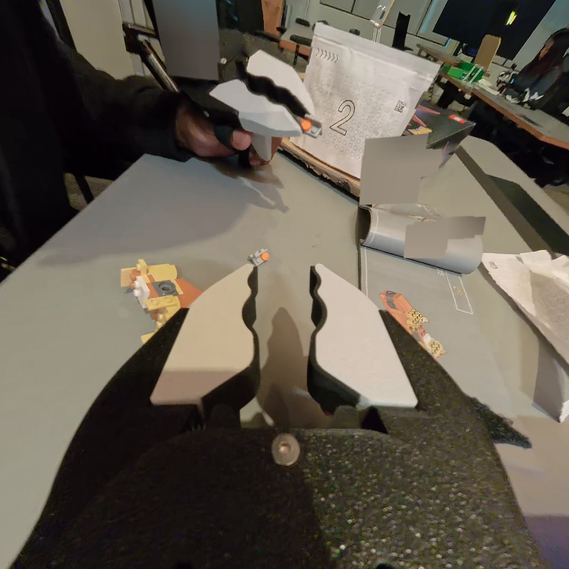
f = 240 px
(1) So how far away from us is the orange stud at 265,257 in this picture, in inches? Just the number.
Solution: 9.0
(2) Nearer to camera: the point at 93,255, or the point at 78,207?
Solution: point at 93,255
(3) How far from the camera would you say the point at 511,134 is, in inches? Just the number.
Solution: 79.3
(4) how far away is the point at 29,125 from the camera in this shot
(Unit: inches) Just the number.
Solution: 6.6
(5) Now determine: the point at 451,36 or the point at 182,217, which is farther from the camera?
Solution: point at 451,36
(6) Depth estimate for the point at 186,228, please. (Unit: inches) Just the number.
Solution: 9.3
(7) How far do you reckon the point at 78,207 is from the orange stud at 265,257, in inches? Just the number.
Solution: 53.4
